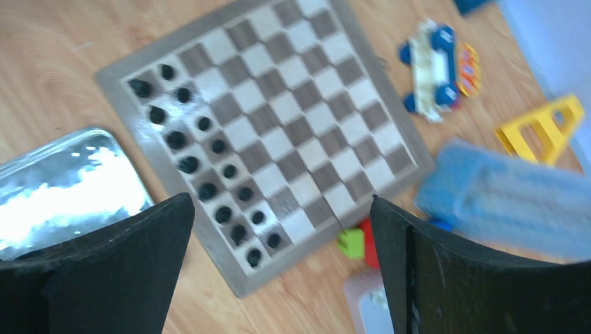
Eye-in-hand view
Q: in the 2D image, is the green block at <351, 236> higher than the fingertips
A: No.
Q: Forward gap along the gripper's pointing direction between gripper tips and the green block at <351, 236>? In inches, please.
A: Around 3.0 in forward.
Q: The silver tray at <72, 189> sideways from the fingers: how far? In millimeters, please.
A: Looks like 233 mm to the left.
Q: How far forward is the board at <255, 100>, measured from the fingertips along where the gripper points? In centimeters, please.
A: Still 18.7 cm.
